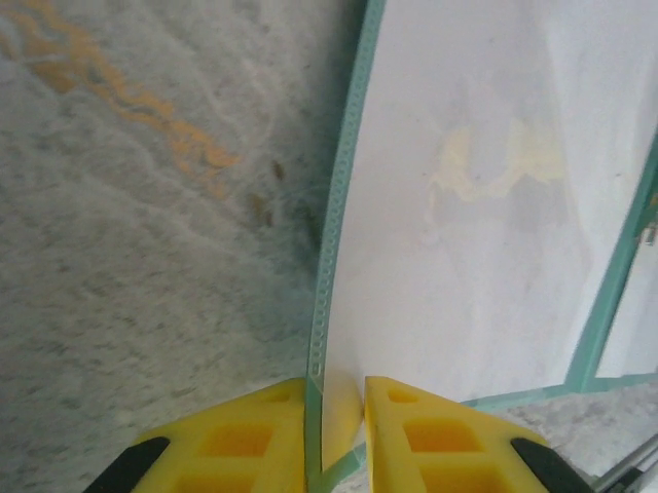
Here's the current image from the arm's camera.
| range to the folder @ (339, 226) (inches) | 3.8 |
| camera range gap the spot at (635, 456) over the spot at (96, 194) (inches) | 15.0 |
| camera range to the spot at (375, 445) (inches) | 2.7 |
